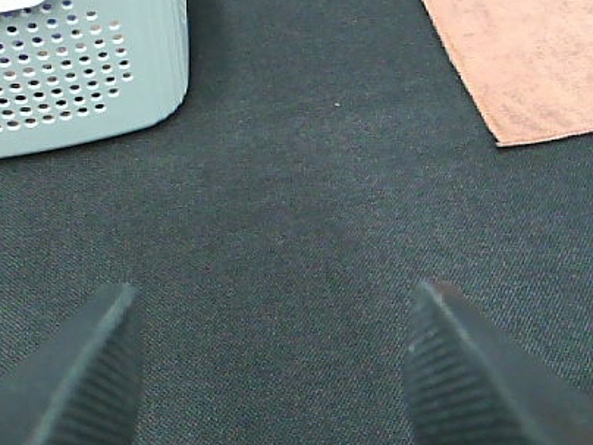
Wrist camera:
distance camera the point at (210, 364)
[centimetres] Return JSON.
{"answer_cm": 38.2}
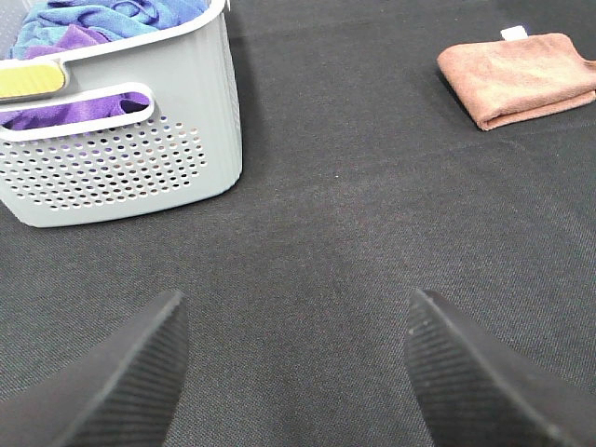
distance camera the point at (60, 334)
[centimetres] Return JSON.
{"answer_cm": 38.8}
